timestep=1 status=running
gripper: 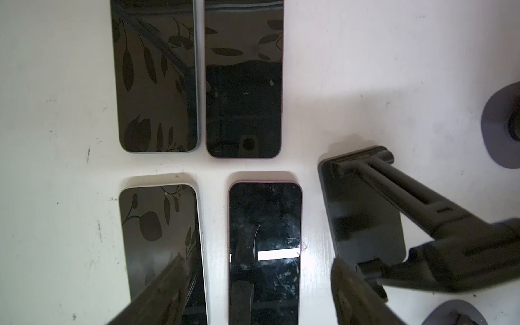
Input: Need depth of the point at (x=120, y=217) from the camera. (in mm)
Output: 179mm
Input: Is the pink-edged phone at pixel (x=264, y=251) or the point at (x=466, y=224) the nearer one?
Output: the point at (x=466, y=224)
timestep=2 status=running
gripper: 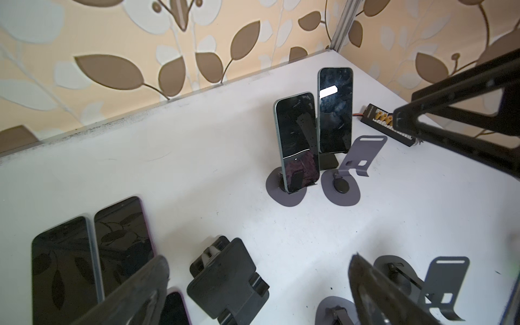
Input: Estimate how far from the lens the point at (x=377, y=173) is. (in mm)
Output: 420mm
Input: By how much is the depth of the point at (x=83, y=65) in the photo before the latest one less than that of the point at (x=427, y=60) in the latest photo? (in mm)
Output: 387mm
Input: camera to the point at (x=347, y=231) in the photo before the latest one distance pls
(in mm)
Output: 187mm
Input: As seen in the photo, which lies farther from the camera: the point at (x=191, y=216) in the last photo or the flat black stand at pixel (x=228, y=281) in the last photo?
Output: the point at (x=191, y=216) in the last photo
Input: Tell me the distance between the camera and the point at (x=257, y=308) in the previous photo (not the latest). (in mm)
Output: 189mm
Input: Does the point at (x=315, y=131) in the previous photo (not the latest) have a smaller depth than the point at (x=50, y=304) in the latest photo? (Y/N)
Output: Y
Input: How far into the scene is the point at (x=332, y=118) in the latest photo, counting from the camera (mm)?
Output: 346mm
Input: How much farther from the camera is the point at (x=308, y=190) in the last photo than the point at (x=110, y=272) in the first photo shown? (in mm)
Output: 196mm
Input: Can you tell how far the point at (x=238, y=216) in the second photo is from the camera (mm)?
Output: 336mm
